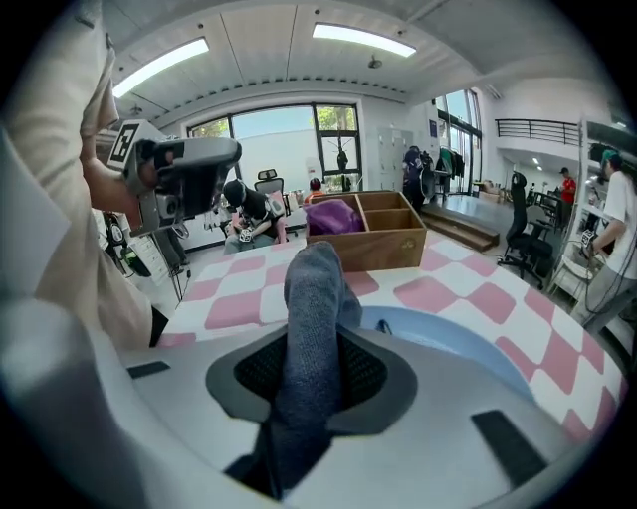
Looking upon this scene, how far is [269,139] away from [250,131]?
1.399ft

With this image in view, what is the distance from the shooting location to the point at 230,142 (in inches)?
5.25

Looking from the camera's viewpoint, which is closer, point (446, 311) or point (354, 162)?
point (446, 311)

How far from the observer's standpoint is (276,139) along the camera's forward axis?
8.522 ft

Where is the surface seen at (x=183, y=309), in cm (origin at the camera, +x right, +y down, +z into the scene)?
(-23.1, 10.3, 19.9)

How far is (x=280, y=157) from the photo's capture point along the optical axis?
277.2 cm

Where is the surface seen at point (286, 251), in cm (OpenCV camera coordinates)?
(-7.4, 0.2, 35.9)

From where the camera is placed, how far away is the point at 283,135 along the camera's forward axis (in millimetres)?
2585

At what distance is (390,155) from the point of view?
7.907 ft

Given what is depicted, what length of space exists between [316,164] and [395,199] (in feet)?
8.564

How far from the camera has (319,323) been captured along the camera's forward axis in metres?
0.078

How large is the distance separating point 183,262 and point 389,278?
124.37 inches

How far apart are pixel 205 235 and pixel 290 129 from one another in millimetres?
2834

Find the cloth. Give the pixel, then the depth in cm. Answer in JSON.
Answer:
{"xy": [310, 328], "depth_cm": 7.8}

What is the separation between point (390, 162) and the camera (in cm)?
247.5

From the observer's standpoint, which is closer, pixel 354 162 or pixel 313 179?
pixel 313 179

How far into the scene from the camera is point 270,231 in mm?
1496

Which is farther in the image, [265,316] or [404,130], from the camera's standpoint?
[404,130]
